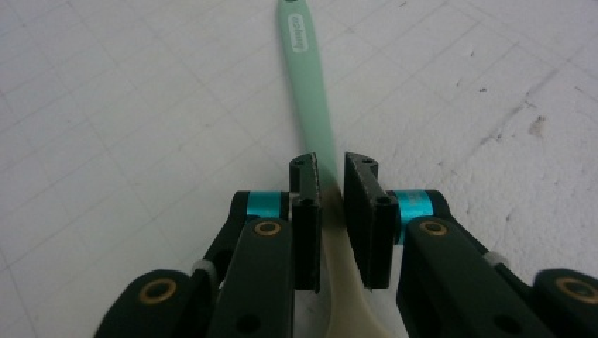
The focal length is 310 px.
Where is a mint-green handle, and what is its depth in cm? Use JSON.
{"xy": [299, 44], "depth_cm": 14.3}
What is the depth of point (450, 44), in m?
0.139
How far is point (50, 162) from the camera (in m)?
0.122
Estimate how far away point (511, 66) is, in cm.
13.2
